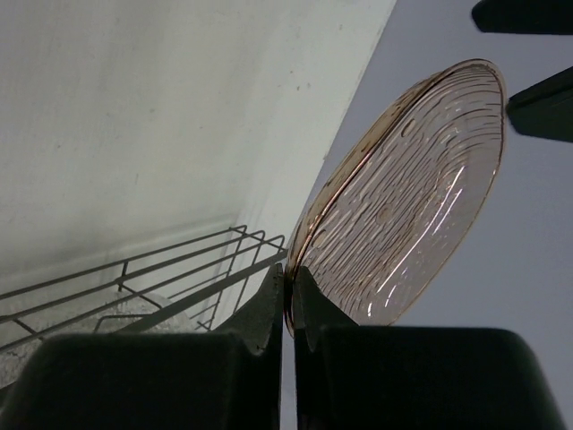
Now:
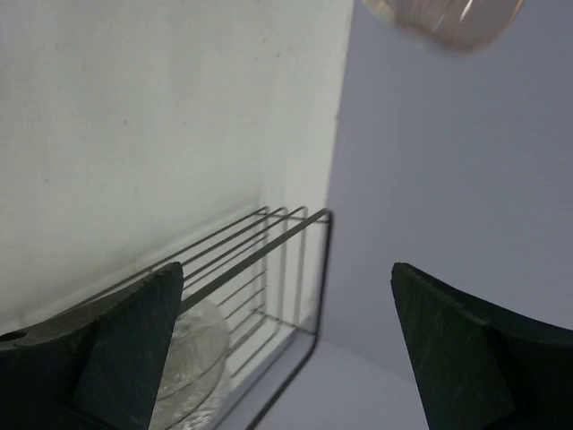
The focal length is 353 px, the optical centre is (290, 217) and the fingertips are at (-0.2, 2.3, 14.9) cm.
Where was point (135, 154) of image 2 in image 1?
[149, 144]
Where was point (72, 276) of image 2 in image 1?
[45, 250]
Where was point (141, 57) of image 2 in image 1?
[186, 55]
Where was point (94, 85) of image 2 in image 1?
[137, 68]
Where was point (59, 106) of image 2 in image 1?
[98, 77]
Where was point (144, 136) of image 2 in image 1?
[163, 130]
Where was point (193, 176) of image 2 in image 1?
[192, 180]
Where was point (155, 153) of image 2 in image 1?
[166, 148]
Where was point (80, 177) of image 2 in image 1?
[91, 152]
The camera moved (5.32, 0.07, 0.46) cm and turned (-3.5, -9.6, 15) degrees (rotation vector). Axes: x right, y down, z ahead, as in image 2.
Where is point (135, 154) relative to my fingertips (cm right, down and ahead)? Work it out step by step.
Same point in image 1: (149, 144)
Lens distortion: small
Without the rotation = (149, 144) rotated by (3.5, 9.6, -15) degrees = (196, 156)
Disparity in x = 196 - 135 = 61 px
Pixels from centre = 196 - 290 = -94 px
Depth = (focal length * move right - pixels from centre * move ahead) / disparity = (353 * 5.32 - (-94) * 0.46) / 61 = (1877.96 - (-43.24)) / 61 = 1921.2 / 61 = 31.5 cm
Right of the camera ~ -14.0 cm
Down from the camera ~ -5.7 cm
Offset = (right, down, depth) - fingertips = (-14.0, -5.7, 31.5) - (-0.2, 2.3, 14.9) = (-13.8, -8.0, 16.6) cm
Would closing now pinch that exact spot? no
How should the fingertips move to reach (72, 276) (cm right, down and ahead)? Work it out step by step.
Same point in image 1: (45, 250)
Lens distortion: small
Without the rotation = (45, 250) rotated by (3.5, 9.6, -15) degrees = (137, 275)
Disparity in x = 137 - 72 = 65 px
Pixels from centre = 137 - 290 = -153 px
Depth = (focal length * move right - pixels from centre * move ahead) / disparity = (353 * 5.32 - (-153) * 0.46) / 65 = (1877.96 - (-70.38)) / 65 = 1948.34 / 65 = 30.0 cm
Right of the camera ~ -18.7 cm
Down from the camera ~ 5.1 cm
Offset = (right, down, depth) - fingertips = (-18.7, 5.1, 30.0) - (-0.2, 2.3, 14.9) = (-18.5, 2.8, 15.1) cm
Would closing now pinch that exact spot? no
